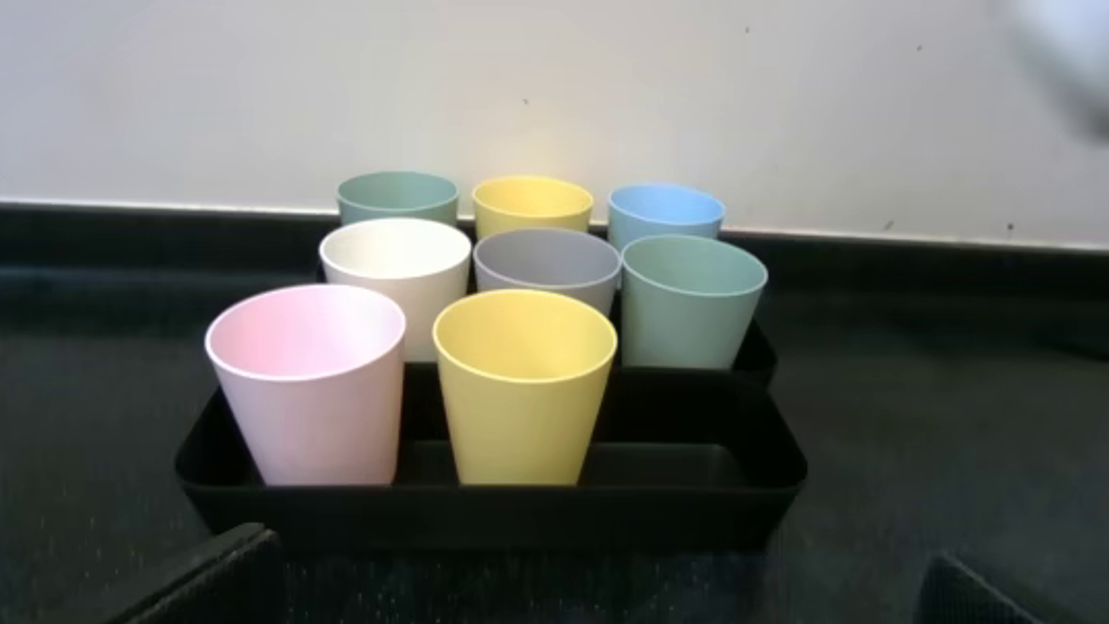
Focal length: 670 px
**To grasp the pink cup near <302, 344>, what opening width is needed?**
6 cm

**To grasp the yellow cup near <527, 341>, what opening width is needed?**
6 cm

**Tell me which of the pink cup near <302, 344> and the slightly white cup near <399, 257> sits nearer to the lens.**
the pink cup

